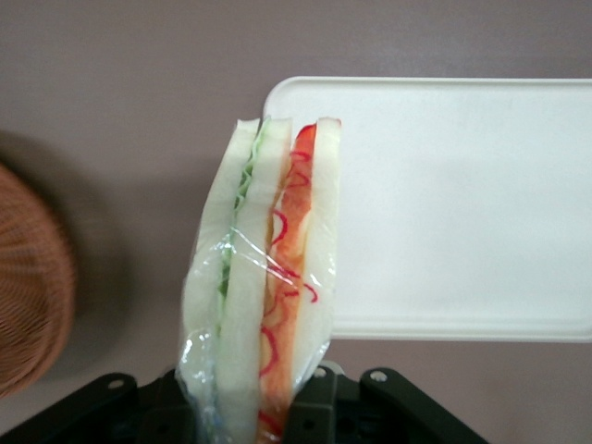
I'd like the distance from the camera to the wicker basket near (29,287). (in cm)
around 37.7cm
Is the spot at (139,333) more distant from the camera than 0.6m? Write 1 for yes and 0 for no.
0
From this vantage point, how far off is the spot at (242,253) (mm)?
around 115mm
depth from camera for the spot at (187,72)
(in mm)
around 336mm
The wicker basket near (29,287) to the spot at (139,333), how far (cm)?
around 12.2cm
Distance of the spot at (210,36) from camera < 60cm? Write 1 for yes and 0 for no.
1
